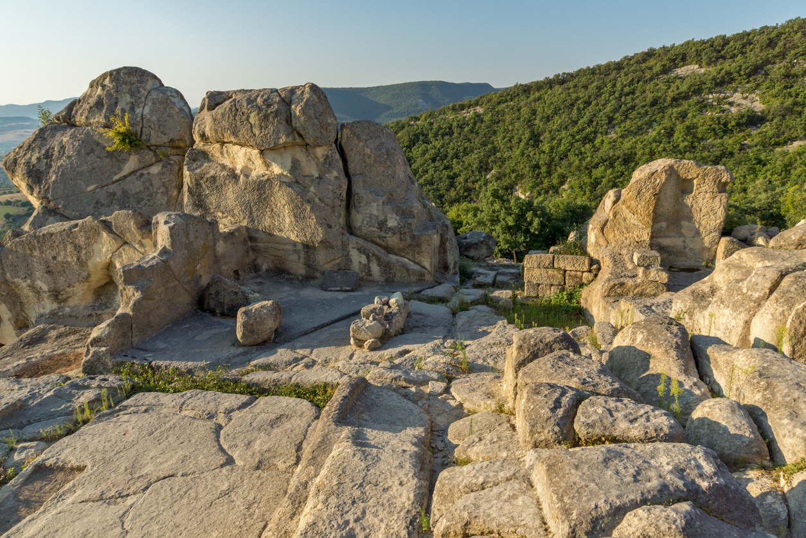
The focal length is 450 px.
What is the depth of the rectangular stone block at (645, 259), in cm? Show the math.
Opposite edges: (632, 258), (660, 257)
True size ≈ 37.3 cm
Size in pixels = √((660 - 632)² + (258 - 257)²) = 28 px
Distance from the camera = focal length × true size / size in pixels = 450 × 37.3 / 28 = 599.5 cm
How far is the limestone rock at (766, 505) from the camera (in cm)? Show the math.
Opposite edges: (749, 470), (785, 534)
True size ≈ 36.1 cm
Size in pixels = √((785 - 749)² + (534 - 470)²) = 73 px
Distance from the camera = focal length × true size / size in pixels = 450 × 36.1 / 73 = 222.5 cm
